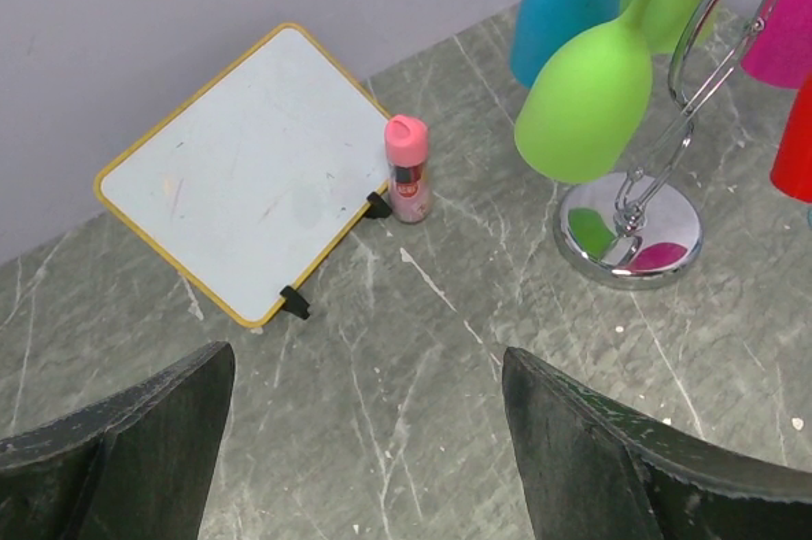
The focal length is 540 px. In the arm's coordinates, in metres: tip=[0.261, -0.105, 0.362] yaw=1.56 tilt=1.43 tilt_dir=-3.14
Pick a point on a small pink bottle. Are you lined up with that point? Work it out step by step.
Small pink bottle: pixel (406, 167)
Where the gripper would land if it went straight down: (422, 537)
Error right in the picture ≈ 0.002 m
Error up in the picture ≈ 0.324 m
Picture right, in the arm's axes = (cos(yaw), sin(yaw)) = (cos(1.56), sin(1.56)) = (0.011, 1.000)
Picture up, in the arm's axes = (-sin(yaw), cos(yaw)) = (-1.000, 0.011)
Move = error right × picture right + error up × picture up = 0.002 × (0.011, 1.000) + 0.324 × (-1.000, 0.011) = (-0.324, 0.006) m
Goal = tip + move = (0.261, -0.105) + (-0.324, 0.006) = (-0.063, -0.099) m
Length of the move = √((-0.324)² + 0.006²) = 0.324 m
Lined up (within 0.02 m)? 0.324 ≥ 0.02, so no
